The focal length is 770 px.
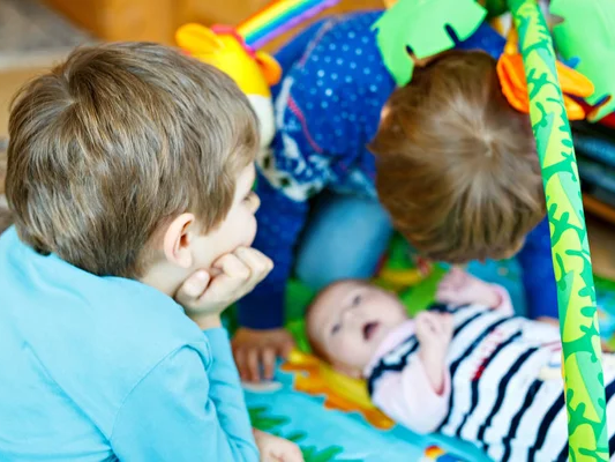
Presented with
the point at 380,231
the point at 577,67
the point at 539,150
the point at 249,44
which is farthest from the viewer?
the point at 380,231

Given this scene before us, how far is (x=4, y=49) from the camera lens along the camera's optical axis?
82.1 inches

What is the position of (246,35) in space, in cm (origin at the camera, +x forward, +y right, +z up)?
(94, -7, 24)

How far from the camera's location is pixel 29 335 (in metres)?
0.63

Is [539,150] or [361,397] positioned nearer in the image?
[539,150]

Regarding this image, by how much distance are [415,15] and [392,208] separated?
21cm

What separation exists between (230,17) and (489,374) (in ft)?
4.59

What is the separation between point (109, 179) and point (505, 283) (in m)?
0.75

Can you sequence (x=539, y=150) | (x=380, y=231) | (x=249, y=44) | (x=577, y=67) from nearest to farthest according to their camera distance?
1. (x=539, y=150)
2. (x=577, y=67)
3. (x=249, y=44)
4. (x=380, y=231)

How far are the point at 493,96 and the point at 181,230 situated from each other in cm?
36

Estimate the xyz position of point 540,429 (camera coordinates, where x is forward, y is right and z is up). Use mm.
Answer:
(816, 248, -211)

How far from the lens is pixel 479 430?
873 millimetres

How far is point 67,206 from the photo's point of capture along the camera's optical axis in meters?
0.64

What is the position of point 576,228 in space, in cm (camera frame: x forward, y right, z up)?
(56, 20, 0)

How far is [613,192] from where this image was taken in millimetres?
1308

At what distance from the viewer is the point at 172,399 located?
0.61 metres

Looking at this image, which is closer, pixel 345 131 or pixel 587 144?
pixel 345 131

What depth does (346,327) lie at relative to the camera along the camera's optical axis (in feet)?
3.33

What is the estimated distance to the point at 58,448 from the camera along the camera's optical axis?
637mm

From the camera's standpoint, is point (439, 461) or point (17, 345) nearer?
point (17, 345)

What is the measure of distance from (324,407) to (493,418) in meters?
0.21

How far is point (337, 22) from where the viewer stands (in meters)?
1.02

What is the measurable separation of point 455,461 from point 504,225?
0.91 feet
